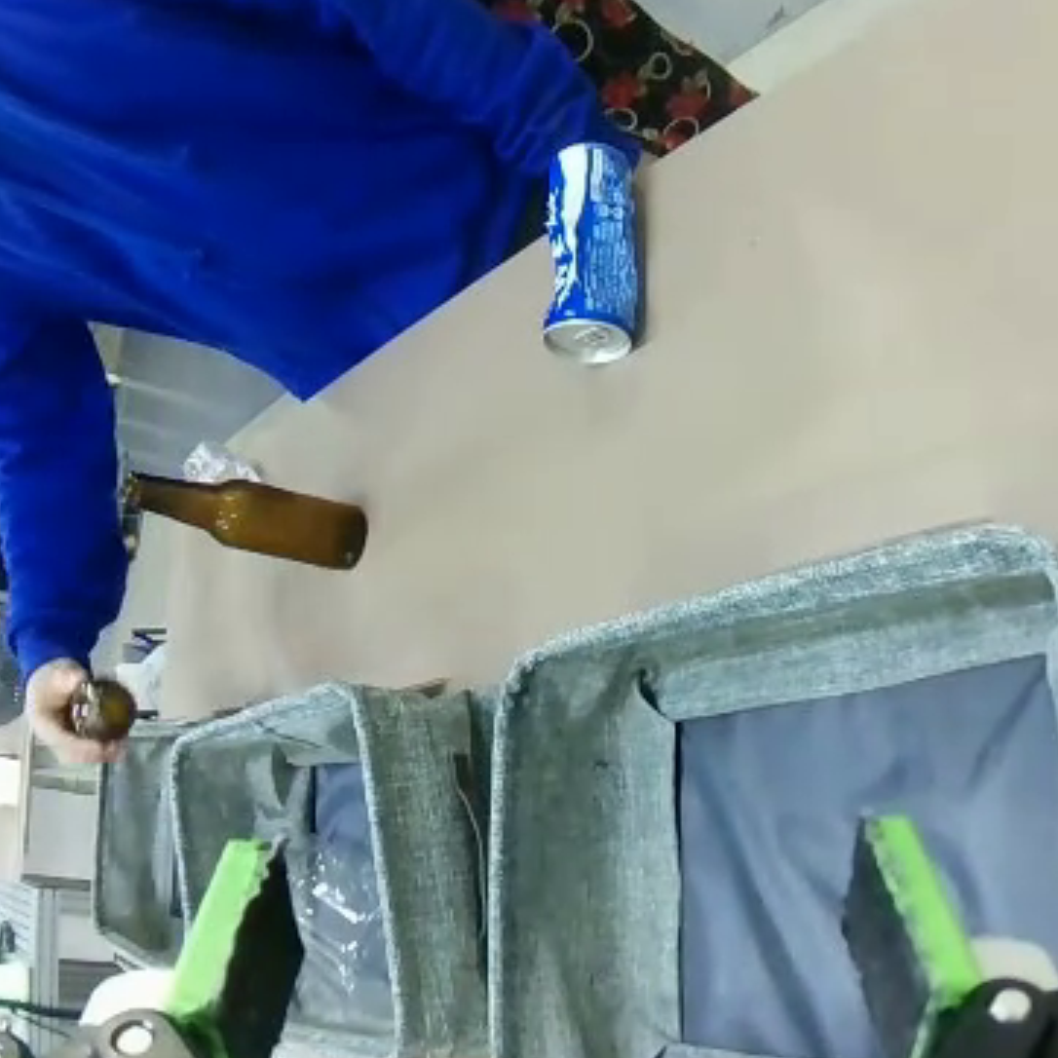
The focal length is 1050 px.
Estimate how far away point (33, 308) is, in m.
0.85
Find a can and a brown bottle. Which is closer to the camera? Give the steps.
Can: pixel (591, 322), depth: about 58.1 cm
Brown bottle: pixel (252, 515), depth: about 77.1 cm
Compare the depths: 58.1 < 77.1
Closer: can
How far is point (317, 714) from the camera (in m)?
0.62
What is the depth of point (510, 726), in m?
0.49
